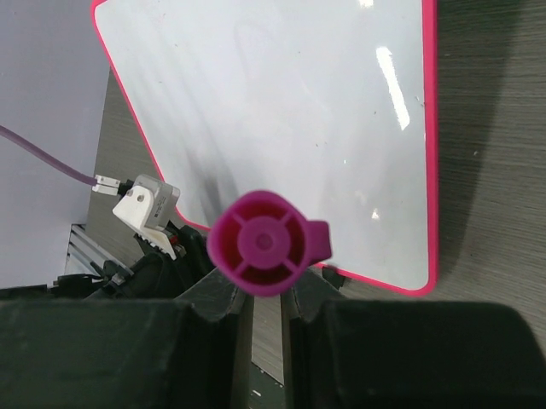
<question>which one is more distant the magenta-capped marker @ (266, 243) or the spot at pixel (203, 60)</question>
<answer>spot at pixel (203, 60)</answer>
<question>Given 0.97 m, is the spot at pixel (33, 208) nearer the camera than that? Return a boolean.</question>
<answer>true</answer>
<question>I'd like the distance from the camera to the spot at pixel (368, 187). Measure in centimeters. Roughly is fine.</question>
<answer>25</answer>
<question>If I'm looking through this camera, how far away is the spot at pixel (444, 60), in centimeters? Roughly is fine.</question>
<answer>29</answer>
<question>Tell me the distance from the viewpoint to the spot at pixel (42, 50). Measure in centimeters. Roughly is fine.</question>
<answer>67</answer>
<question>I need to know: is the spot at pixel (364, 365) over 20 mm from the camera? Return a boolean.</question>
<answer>true</answer>
